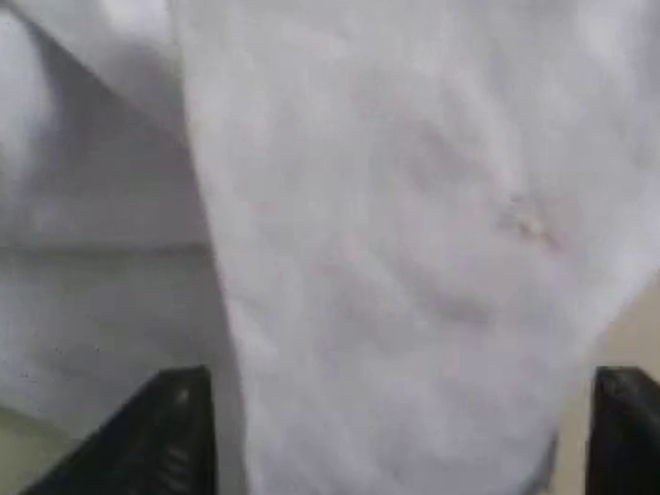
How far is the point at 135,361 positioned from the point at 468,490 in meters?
0.063

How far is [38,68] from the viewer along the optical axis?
150mm

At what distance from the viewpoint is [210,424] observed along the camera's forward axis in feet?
0.409

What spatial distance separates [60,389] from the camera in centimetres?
15.6

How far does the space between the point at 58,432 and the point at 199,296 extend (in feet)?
0.106

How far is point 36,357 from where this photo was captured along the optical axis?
0.156 metres

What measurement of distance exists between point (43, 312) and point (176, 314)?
2.2 centimetres

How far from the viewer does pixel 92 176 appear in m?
0.153

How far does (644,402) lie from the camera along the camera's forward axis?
103 mm

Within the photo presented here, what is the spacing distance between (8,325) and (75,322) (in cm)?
1.1

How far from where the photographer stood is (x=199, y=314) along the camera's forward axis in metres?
0.152

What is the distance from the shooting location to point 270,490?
0.379ft

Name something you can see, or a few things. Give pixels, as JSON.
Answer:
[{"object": "shirt", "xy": [417, 253]}]

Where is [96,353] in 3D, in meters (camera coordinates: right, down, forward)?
(-0.038, 0.017, 0.155)

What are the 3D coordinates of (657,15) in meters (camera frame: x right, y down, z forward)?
(0.052, -0.037, 0.141)
